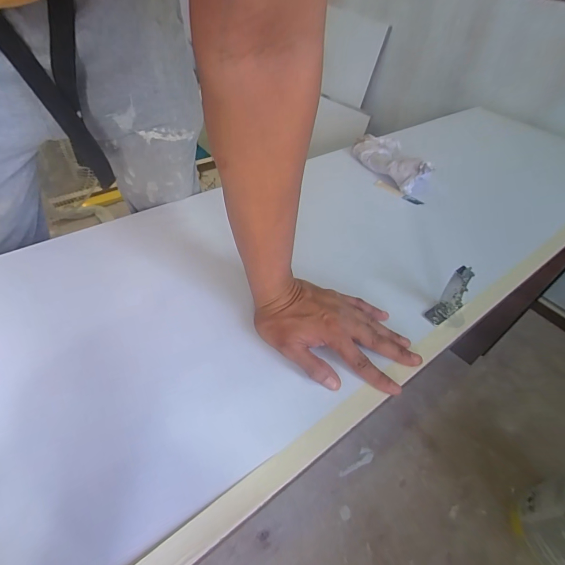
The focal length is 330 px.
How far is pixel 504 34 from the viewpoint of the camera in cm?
91.9

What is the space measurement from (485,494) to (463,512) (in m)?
0.071

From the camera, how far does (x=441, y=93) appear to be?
1.075m

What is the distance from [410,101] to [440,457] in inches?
43.45

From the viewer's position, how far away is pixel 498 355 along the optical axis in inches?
39.32

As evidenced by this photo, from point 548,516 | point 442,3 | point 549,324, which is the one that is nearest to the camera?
point 548,516

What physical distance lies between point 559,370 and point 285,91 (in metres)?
1.156

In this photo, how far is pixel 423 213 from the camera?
596mm

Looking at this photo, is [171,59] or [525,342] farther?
[525,342]

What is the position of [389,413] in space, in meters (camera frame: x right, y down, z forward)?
(0.263, 0.322, 0.815)

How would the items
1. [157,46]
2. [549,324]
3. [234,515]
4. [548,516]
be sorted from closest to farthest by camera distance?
[234,515] → [157,46] → [548,516] → [549,324]

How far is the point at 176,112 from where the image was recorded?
477mm

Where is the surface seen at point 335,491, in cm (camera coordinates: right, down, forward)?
(11.1, 44.0, 70.2)

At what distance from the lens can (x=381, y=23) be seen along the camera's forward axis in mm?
1126

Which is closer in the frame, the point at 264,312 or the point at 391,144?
the point at 264,312

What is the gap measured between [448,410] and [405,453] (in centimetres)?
17.3

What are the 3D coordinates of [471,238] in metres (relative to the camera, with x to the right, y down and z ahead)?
(0.501, -0.118, 0.884)

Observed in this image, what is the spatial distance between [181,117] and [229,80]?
301 millimetres

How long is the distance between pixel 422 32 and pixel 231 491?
1.333 metres

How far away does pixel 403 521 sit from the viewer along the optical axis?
2.226ft

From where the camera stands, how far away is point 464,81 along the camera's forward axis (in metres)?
1.018

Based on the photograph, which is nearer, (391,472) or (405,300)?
(405,300)

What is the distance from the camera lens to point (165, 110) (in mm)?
464
